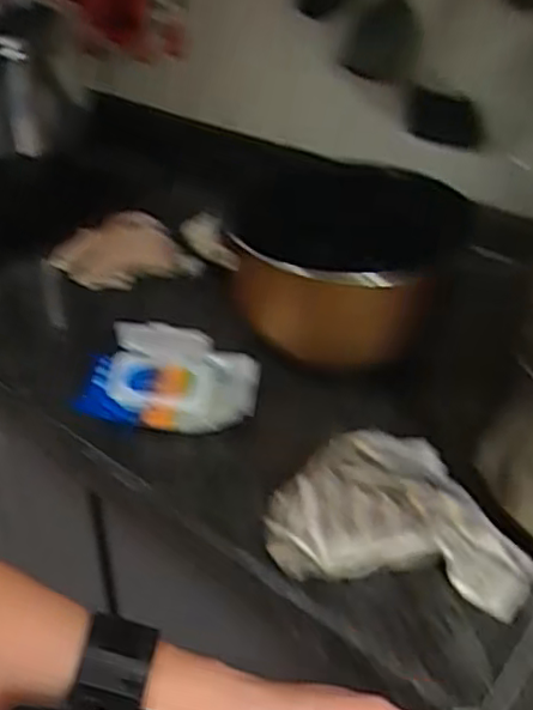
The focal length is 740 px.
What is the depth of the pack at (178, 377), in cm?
73.2
